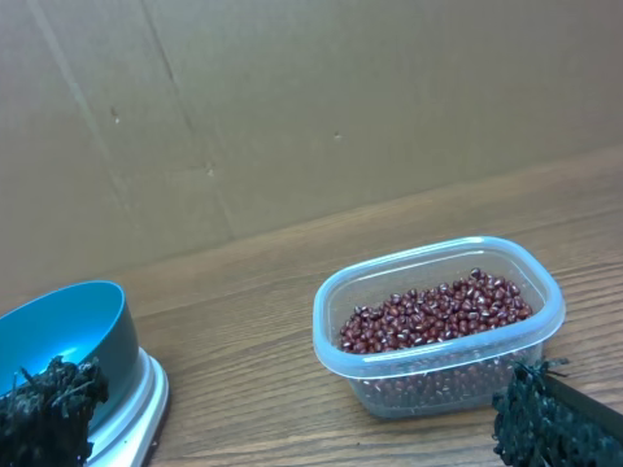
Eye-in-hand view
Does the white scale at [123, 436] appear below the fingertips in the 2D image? yes
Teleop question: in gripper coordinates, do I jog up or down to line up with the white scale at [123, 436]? down
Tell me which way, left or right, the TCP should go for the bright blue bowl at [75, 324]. left
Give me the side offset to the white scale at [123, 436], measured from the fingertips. 138 mm to the left
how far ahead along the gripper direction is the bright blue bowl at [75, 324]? around 259 mm
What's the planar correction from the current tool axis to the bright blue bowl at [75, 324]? 224 mm to the left / 181 mm down
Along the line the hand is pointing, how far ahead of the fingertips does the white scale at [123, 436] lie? around 152 mm
